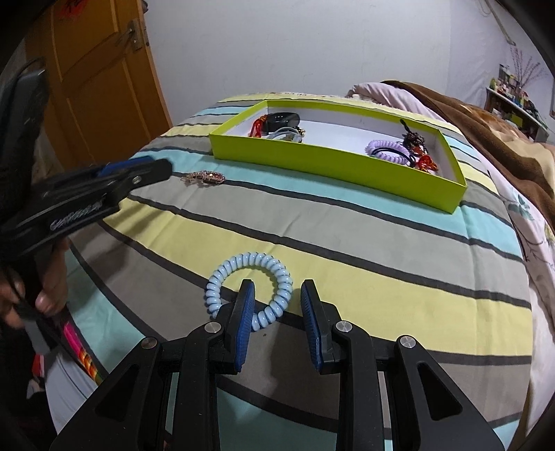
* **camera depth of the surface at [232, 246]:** 15.6 centimeters
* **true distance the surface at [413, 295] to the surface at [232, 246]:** 13.3 centimeters
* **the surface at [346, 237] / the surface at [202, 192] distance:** 14.4 centimeters
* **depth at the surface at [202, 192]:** 20.5 centimeters
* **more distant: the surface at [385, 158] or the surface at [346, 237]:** the surface at [385, 158]
